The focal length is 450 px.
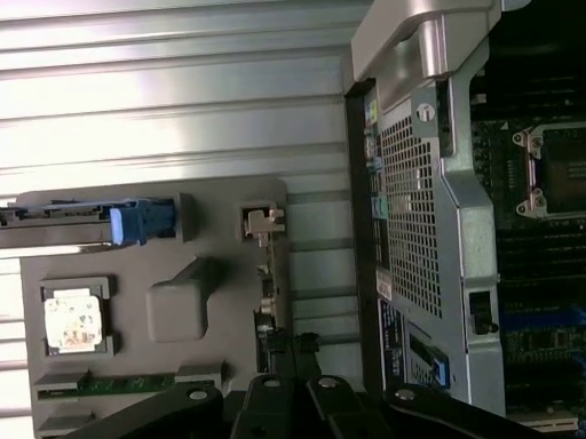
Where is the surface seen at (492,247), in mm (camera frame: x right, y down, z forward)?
(90, 13, 210)

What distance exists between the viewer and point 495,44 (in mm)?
344

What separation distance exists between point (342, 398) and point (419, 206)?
0.567 feet

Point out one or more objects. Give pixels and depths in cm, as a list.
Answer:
- gpu (268, 295): 30.0 cm
- green memory stick (118, 383): 34.7 cm

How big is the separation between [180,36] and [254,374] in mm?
283

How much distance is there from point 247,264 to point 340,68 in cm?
17.7

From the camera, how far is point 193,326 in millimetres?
224

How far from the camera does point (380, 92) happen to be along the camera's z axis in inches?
12.39

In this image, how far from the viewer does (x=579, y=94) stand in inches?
14.34

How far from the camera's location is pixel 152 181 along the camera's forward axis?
363mm

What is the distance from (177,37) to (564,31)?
0.286 metres

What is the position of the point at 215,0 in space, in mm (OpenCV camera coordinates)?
(-63, -178, 358)

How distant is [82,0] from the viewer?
352 mm

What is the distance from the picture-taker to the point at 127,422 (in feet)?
0.286

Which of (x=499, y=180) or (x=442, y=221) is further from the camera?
(x=499, y=180)

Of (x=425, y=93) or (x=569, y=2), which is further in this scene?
(x=569, y=2)

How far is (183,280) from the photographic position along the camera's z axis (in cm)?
23.7
